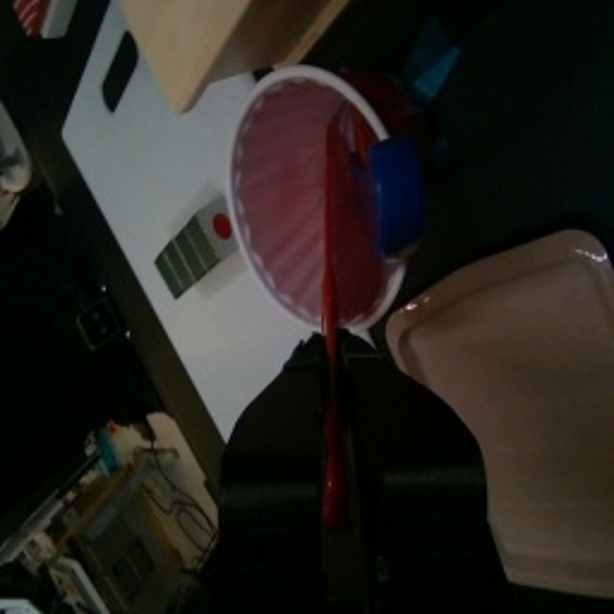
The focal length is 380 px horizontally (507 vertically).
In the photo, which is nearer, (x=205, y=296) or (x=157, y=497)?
(x=205, y=296)

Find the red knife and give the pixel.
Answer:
(332, 315)

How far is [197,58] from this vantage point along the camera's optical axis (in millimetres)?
181

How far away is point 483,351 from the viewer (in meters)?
0.278

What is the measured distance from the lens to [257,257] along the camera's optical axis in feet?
0.713

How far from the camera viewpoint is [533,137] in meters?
0.215

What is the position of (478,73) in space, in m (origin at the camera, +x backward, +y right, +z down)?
(-0.218, 0.099, -0.103)

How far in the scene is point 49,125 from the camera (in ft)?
1.552

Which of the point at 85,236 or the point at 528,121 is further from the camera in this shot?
the point at 85,236

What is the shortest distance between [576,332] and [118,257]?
504 mm

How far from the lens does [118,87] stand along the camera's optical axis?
38.1cm

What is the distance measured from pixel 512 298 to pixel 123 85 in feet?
1.260

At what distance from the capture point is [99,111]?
1.347ft

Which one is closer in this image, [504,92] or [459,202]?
[504,92]

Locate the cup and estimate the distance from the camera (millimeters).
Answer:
[301, 195], 231 millimeters

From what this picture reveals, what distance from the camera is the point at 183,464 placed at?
2140 mm

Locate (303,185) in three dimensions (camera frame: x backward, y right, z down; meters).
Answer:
(-0.231, -0.004, -0.056)

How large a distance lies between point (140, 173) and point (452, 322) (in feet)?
1.124

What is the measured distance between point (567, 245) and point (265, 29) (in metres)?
0.196
